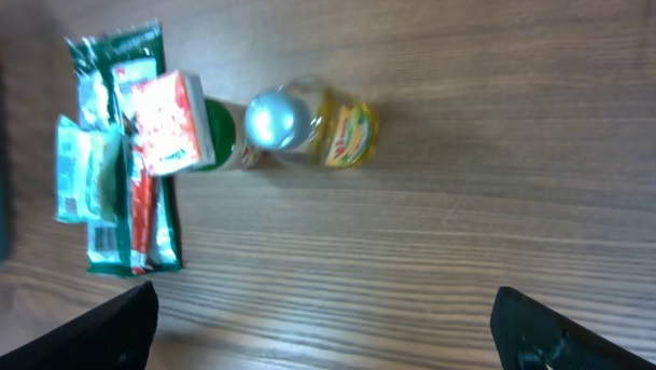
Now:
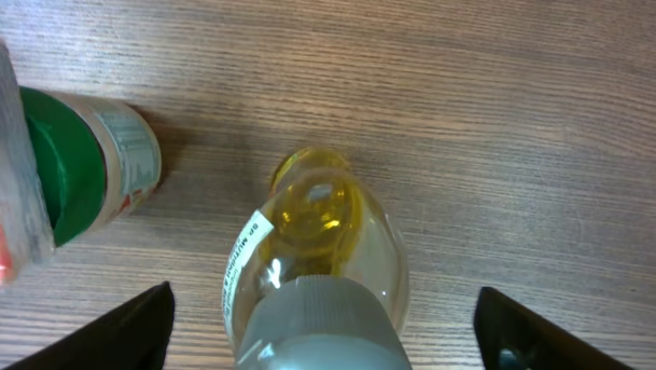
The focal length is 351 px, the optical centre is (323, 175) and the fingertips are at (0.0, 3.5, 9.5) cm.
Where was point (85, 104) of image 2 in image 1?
[231, 106]
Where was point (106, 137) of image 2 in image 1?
[236, 117]
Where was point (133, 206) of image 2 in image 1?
[251, 157]
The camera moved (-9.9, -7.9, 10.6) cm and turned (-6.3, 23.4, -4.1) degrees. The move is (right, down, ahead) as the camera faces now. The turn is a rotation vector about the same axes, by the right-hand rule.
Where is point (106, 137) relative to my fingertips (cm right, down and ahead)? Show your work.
Match in image 1: (236, 117)
Lens distortion: small
Without the rotation = (236, 117) rotated by (6.3, -23.4, 4.1) degrees = (57, 44)
Parallax in y = 44 - 137 = -93 px
Pixels from centre = 44 - 175 = -131 px
Depth = (focal length * move down - pixels from centre * move ahead) / parallax = (351 * (-7.9) - (-131) * 10.6) / (-93) = (-2772.9 - (-1388.6)) / (-93) = -1384.3 / (-93) = 14.9 cm
Right of the camera ~ -9.4 cm
Down from the camera ~ -1.6 cm
From the fingertips = (right, down, depth) - fingertips = (-9.4, -1.6, 14.9) - (0.0, 3.5, 9.5) = (-9.4, -5.1, 5.4) cm
Between the fingers? no
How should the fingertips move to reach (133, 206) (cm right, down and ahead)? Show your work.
Match in image 1: (251, 157)
Lens distortion: small
Without the rotation = (251, 157) rotated by (6.3, -23.4, 4.1) degrees = (78, 98)
Parallax in y = 98 - 206 = -108 px
Pixels from centre = 98 - 175 = -77 px
Depth = (focal length * move down - pixels from centre * move ahead) / parallax = (351 * (-7.9) - (-77) * 10.6) / (-108) = (-2772.9 - (-816.2)) / (-108) = -1956.7 / (-108) = 18.1 cm
Right of the camera = (x - centre x) * depth / focal length = (133 - 323) * 18.1 / 351 = -9.8 cm
Down from the camera = (y - centre y) * depth / focal length = (206 - 175) * 18.1 / 351 = 1.6 cm
From the fingertips = (right, down, depth) - fingertips = (-9.8, 1.6, 18.1) - (0.0, 3.5, 9.5) = (-9.8, -1.9, 8.6) cm
Between the fingers? no
